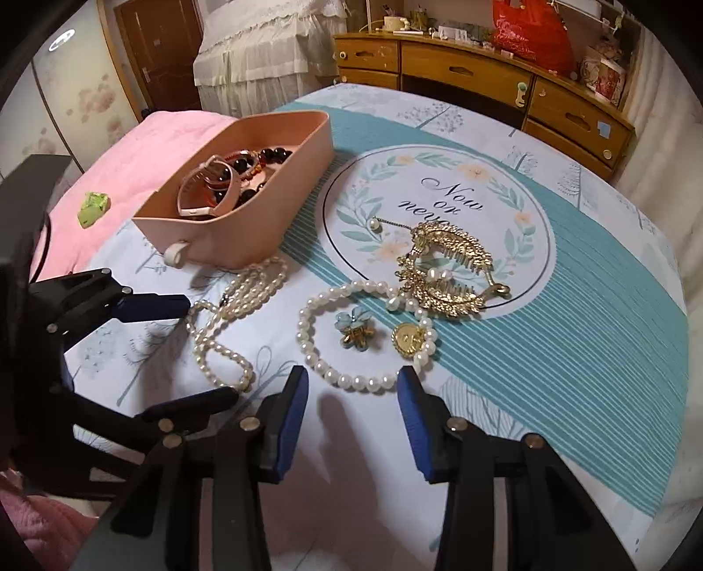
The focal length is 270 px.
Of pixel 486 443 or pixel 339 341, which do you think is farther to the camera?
pixel 339 341

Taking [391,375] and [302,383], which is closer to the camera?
[302,383]

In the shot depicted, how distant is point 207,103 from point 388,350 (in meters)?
2.508

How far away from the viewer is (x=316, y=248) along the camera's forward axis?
0.613 feet

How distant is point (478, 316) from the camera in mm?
152

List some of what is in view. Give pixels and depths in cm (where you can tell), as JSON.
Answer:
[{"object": "pink blanket", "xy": [131, 158]}, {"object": "gold hair comb", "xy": [452, 263], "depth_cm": 17.2}, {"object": "pearl bracelet", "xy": [317, 364]}, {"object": "blue flower earring", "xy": [356, 330], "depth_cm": 14.9}]

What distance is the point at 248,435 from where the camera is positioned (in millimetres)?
72

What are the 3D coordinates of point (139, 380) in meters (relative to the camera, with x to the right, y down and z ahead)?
(-0.158, 0.058, 0.147)

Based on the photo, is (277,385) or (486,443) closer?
(486,443)

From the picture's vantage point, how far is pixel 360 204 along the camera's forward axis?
0.675ft

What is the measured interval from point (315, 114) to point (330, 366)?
240 millimetres

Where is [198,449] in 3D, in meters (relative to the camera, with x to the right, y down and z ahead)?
(-0.050, 0.048, 0.067)

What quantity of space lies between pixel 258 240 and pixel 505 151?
0.291 meters

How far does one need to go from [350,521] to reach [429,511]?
0.040 m

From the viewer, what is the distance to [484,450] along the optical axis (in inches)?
2.56

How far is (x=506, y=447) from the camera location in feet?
0.226

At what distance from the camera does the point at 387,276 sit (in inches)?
6.69

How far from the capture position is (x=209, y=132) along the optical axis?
0.634 meters
